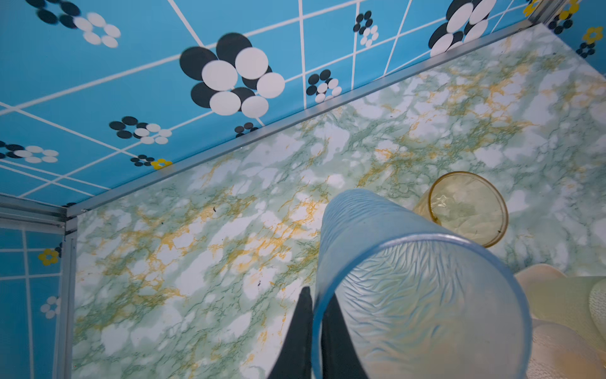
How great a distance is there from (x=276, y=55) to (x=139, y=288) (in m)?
0.450

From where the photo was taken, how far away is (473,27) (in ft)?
1.622

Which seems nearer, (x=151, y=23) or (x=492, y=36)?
(x=151, y=23)

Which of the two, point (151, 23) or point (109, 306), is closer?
point (151, 23)

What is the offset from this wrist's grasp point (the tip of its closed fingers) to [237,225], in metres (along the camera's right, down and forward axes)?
(-0.146, 0.037, 0.302)

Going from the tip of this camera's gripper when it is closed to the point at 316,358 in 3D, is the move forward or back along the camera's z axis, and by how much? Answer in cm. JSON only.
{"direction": "back", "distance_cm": 2.1}

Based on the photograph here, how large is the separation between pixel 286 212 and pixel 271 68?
0.247 m

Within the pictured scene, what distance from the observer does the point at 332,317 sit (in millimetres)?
73

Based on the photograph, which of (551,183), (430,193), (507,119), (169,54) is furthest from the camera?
(507,119)

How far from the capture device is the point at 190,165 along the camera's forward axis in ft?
1.496

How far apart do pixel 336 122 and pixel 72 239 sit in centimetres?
58.1

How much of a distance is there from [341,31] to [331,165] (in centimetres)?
22.6

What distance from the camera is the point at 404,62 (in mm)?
502

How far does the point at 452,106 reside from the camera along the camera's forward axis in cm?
44.4

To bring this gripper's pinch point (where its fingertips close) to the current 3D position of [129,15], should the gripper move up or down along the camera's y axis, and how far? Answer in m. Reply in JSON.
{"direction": "up", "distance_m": 0.230}

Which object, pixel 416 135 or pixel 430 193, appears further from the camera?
pixel 416 135

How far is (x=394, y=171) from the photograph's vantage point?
0.407 meters

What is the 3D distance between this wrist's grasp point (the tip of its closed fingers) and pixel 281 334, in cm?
30.3

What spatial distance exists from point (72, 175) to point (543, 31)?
3.436ft

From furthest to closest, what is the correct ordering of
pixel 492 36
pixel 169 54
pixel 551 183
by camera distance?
pixel 492 36 > pixel 551 183 > pixel 169 54

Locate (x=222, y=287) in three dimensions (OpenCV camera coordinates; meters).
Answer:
(-0.160, 0.178, 0.362)

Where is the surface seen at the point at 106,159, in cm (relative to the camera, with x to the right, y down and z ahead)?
(-40.0, -2.8, 40.2)

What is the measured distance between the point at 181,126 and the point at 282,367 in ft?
1.489

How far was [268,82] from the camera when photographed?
15.95 inches

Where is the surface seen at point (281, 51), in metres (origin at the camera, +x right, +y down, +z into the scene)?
(-0.061, -0.200, 0.365)

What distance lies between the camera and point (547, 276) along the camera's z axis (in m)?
0.321

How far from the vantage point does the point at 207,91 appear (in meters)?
0.372
